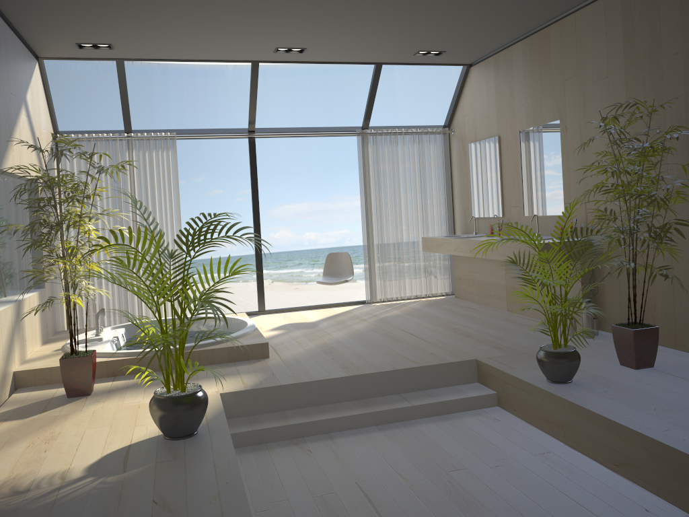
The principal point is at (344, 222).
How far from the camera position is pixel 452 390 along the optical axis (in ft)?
13.7

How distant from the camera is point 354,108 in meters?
17.4

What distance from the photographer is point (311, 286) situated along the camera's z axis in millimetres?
17375

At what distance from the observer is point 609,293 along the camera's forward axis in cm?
490

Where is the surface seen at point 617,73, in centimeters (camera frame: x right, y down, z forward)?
(214, -117, 467)

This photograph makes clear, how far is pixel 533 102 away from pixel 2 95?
15.0 feet

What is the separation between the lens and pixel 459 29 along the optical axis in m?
5.52

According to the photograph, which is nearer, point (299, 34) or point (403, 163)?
point (299, 34)

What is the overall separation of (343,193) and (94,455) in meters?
14.7

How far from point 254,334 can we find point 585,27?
12.5 ft

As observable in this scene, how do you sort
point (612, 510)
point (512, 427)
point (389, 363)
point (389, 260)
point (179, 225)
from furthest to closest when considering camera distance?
point (389, 260) → point (179, 225) → point (389, 363) → point (512, 427) → point (612, 510)

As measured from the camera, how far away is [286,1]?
180 inches

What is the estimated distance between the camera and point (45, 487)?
258 centimetres

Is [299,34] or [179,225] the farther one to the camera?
[179,225]

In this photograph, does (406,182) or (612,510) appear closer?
(612,510)

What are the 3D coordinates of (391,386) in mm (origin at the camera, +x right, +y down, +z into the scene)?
(330, 1136, 4144)

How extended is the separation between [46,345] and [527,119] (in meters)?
4.89

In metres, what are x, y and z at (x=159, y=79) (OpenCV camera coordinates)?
(-5.07, -3.92, 16.34)

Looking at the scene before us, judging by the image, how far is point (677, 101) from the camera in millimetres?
4132

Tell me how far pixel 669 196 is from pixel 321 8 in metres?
2.90

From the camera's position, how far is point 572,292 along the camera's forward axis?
515cm

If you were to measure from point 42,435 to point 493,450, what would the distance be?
8.12 feet

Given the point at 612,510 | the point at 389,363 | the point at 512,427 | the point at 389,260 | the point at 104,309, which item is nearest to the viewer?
the point at 612,510
